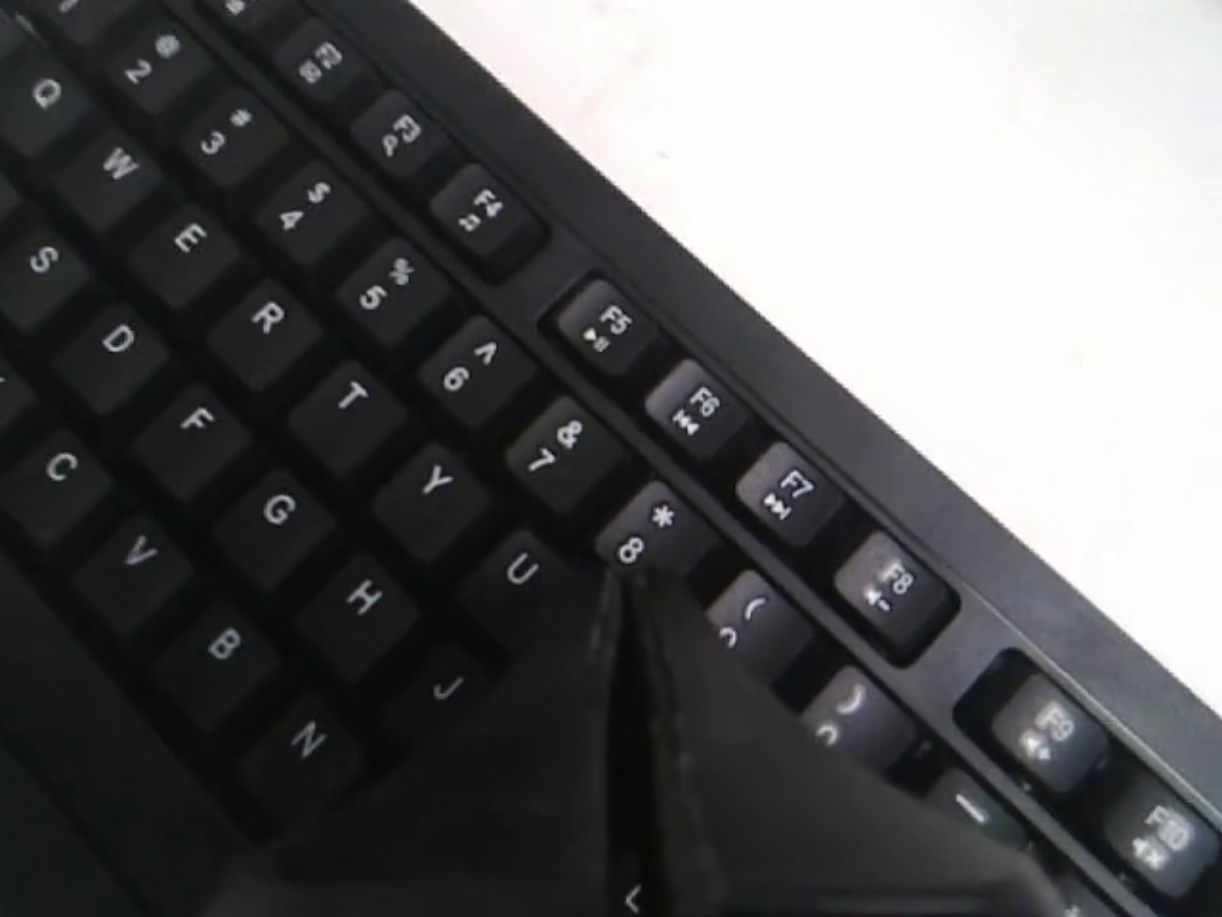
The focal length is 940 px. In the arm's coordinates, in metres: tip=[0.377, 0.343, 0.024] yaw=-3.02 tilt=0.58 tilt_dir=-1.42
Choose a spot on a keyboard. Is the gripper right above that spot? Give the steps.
Keyboard: pixel (354, 363)
Where the gripper would land: (619, 677)
Error right in the picture ≈ -0.042 m
Error up in the picture ≈ 0.046 m
Picture right, in the arm's axes = (cos(yaw), sin(yaw)) = (cos(-3.02), sin(-3.02)) = (-0.993, -0.121)
Picture up, in the arm's axes = (-sin(yaw), cos(yaw)) = (0.121, -0.993)
Move = error right × picture right + error up × picture up = -0.042 × (-0.993, -0.121) + 0.046 × (0.121, -0.993) = (0.047, -0.041) m
New position = tip + move = (0.377, 0.343) + (0.047, -0.041) = (0.424, 0.302) m
Length of the move = √(0.047² + (-0.041)²) = 0.062 m
Lined up (within 0.02 m)? 0.062 ≥ 0.02, so no
